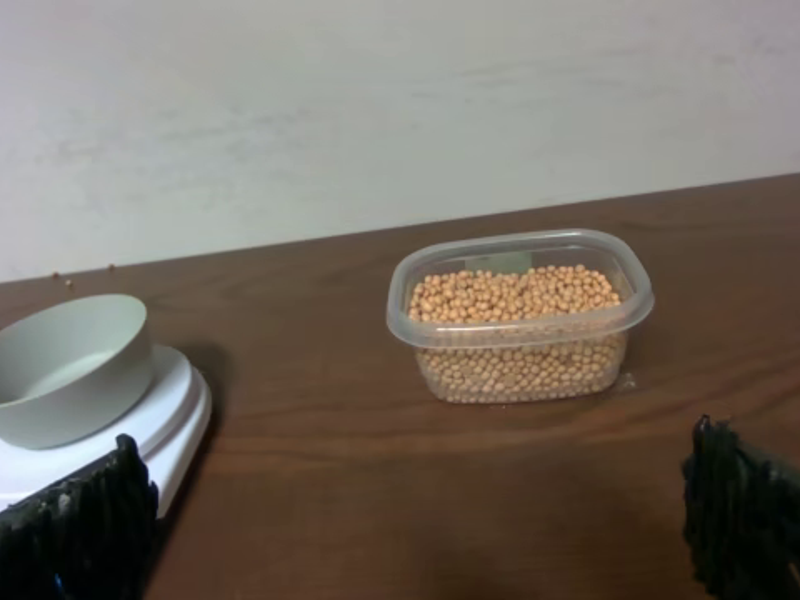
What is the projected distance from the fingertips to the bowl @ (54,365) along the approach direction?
0.256 meters
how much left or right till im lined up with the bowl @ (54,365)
Left 0.254 meters
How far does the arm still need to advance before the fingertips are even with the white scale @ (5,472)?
0.175 meters
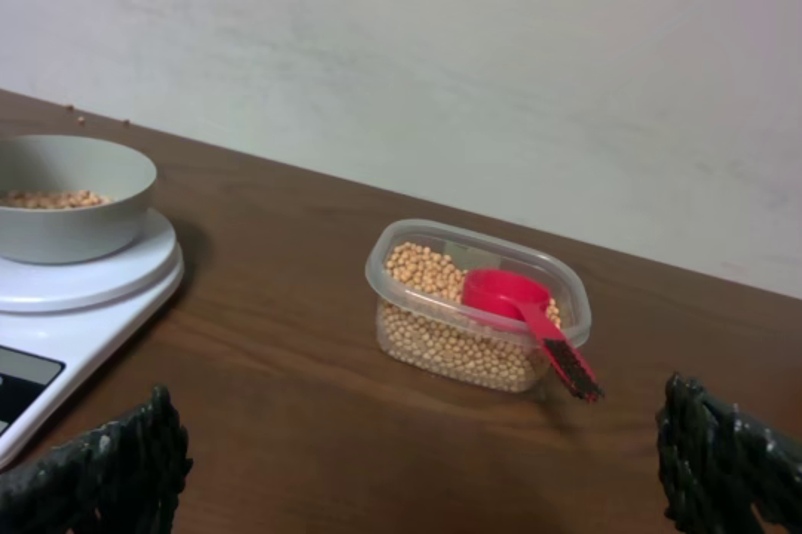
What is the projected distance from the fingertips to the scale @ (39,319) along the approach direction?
0.174 meters
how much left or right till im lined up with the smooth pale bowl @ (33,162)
Left 0.277 meters
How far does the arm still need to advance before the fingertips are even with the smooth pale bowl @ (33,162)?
0.272 meters
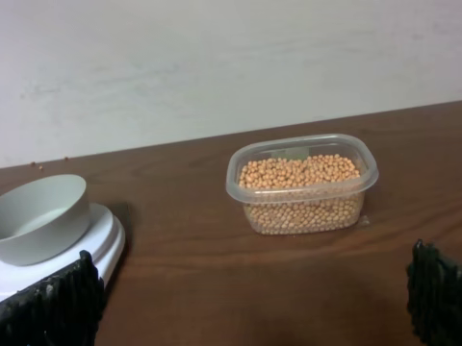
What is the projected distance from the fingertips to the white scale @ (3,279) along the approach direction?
0.167 meters
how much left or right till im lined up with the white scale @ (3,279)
Left 0.249 meters
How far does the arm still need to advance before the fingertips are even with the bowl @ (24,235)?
0.164 meters
